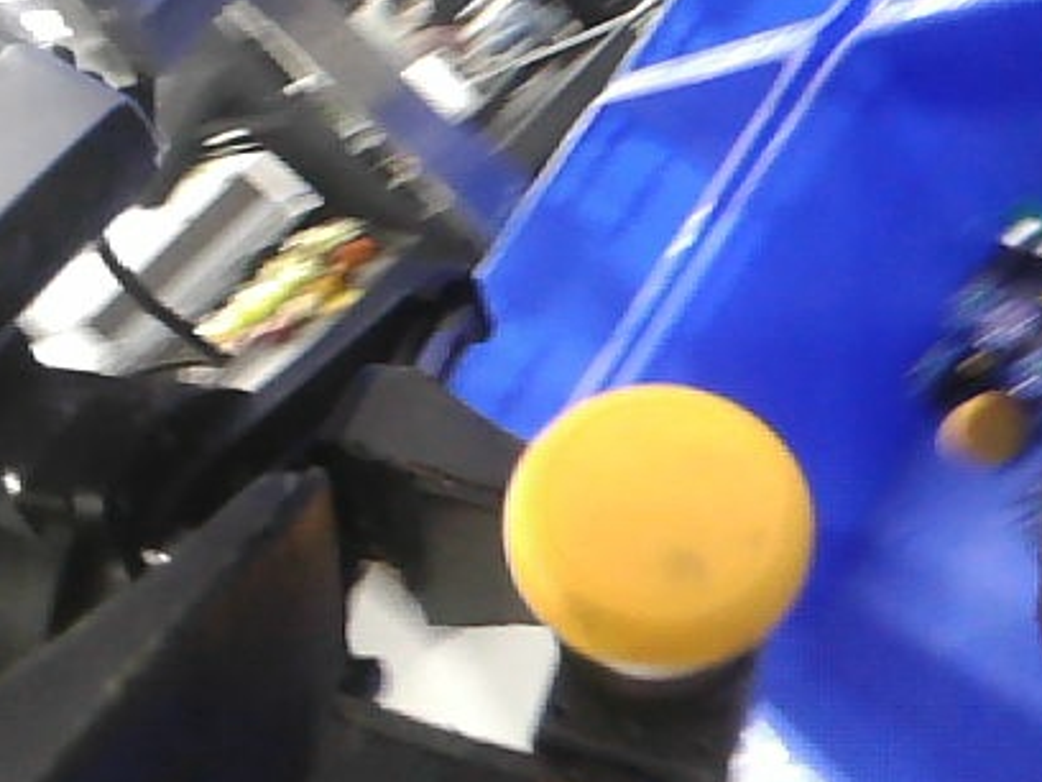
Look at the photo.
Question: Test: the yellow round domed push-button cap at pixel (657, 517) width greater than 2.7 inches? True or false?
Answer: False.

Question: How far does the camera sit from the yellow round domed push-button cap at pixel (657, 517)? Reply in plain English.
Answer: It's about 6 inches away.

